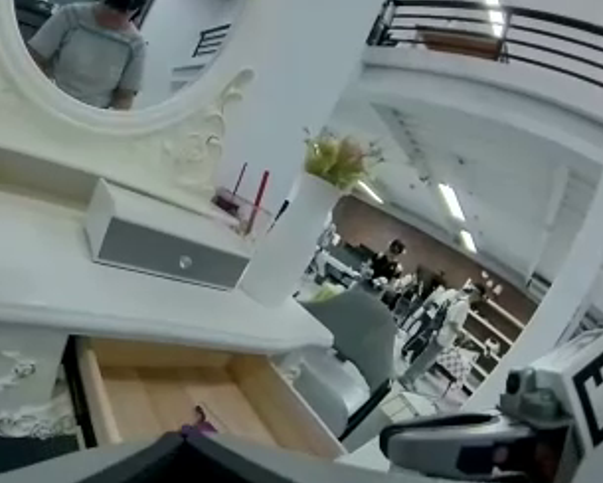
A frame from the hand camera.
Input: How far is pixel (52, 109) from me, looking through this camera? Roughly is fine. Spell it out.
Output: Forty centimetres
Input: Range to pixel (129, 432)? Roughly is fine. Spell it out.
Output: Twenty-six centimetres
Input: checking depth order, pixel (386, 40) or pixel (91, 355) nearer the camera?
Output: Pixel (91, 355)
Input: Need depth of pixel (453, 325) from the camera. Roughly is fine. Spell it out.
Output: Three hundred ninety centimetres
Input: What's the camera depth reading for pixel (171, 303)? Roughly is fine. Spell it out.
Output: Thirty-four centimetres
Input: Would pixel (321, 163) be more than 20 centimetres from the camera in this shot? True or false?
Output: True
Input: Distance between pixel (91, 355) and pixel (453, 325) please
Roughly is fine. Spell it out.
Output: Four hundred thirty-seven centimetres
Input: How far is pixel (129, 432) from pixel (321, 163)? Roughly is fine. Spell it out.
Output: Fifty centimetres
